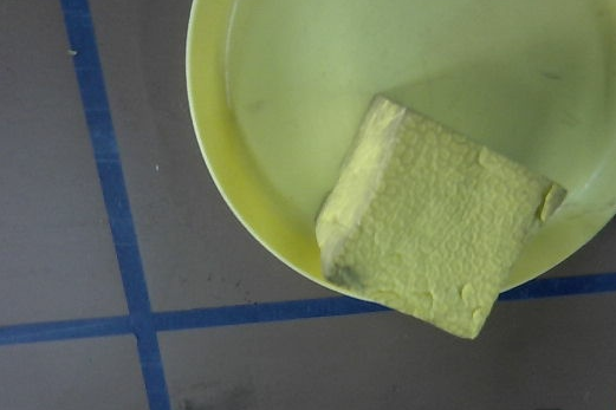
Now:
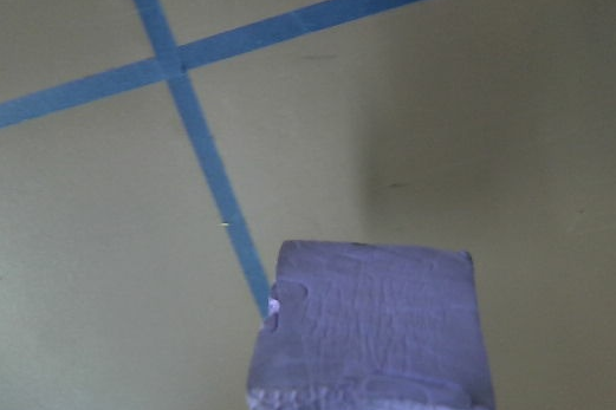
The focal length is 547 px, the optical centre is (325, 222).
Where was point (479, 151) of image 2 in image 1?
out of view
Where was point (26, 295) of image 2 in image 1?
out of view
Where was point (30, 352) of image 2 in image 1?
out of view
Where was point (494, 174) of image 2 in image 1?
out of view
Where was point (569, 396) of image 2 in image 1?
out of view
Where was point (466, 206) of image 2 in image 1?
out of view
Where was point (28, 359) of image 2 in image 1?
out of view
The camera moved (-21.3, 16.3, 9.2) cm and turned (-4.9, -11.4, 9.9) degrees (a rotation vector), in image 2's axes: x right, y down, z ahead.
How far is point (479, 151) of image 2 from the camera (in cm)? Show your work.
In image 1: out of view, so can't triangulate
Estimated depth ≈ 22.3 cm
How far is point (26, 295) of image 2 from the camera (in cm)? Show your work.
In image 1: out of view, so can't triangulate
Estimated depth ≈ 26.5 cm
